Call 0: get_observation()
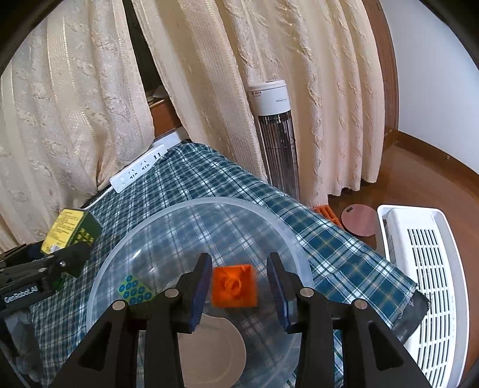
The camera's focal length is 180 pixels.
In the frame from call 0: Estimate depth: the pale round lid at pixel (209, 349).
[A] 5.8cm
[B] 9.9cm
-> [B]
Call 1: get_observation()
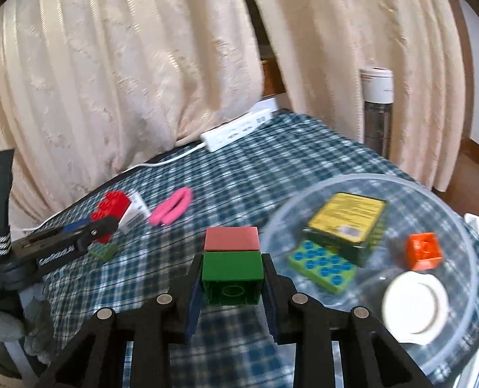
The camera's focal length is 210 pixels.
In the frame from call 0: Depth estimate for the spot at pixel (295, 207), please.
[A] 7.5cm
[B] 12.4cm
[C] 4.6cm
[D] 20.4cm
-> [D]
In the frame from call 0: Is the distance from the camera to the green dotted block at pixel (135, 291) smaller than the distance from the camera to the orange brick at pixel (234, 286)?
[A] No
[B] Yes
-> [A]
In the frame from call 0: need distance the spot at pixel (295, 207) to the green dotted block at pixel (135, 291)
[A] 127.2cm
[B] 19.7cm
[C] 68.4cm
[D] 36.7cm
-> [B]
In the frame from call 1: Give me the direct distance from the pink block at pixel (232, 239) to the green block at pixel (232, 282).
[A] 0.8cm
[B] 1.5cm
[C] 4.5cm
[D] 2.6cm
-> [D]
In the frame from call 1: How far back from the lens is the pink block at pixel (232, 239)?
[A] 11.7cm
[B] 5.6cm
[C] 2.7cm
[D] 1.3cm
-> [A]
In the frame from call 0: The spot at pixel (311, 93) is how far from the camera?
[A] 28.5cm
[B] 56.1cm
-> [B]
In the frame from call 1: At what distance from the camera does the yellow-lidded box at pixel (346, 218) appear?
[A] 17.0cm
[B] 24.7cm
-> [A]
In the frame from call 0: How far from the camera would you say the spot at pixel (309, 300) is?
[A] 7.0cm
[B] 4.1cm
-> [A]
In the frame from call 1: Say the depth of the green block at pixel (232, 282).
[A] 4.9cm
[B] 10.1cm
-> [B]
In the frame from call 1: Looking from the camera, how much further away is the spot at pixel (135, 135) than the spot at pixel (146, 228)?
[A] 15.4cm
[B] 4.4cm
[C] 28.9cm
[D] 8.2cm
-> [A]
